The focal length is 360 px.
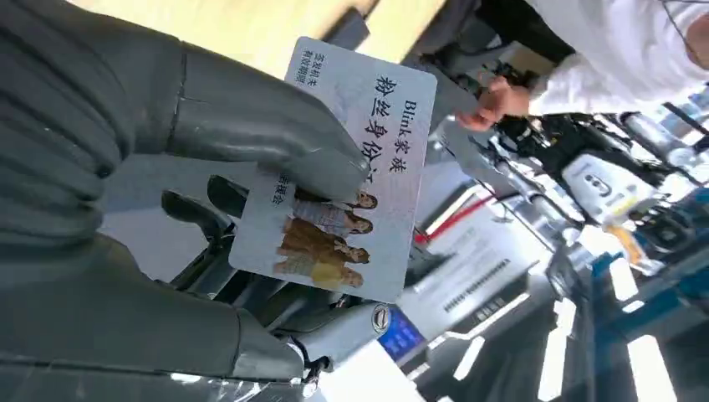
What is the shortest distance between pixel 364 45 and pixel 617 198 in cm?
165.9

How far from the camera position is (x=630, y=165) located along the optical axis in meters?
1.682

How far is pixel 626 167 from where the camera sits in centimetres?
166.5

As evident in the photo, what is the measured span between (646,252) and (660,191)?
30.6 cm

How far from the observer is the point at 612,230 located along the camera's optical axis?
1.754 meters

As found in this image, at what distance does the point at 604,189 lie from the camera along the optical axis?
1.680m

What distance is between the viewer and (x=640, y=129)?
1.728 m

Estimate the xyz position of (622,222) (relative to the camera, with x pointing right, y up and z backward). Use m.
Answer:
(1.300, -0.091, -1.741)

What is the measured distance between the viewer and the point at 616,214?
170.5cm

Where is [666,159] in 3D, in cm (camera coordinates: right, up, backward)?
(146.4, 20.7, -168.1)

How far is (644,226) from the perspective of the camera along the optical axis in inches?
68.03

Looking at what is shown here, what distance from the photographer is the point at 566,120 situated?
1.846 metres

